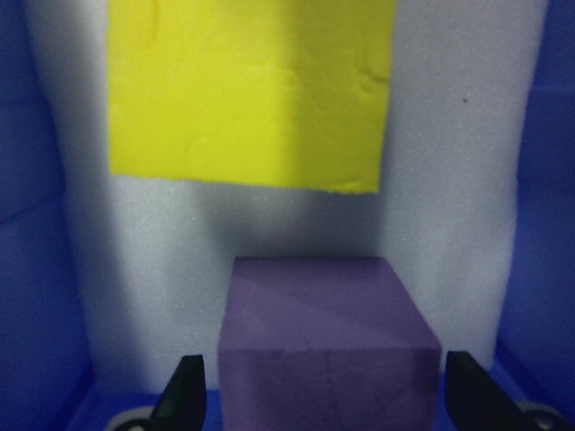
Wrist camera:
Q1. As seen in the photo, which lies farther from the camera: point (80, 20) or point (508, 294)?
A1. point (508, 294)

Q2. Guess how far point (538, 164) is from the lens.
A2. 6 in

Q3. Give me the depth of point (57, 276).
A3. 6 in

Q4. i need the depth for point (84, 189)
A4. 6 in

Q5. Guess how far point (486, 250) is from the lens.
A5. 7 in

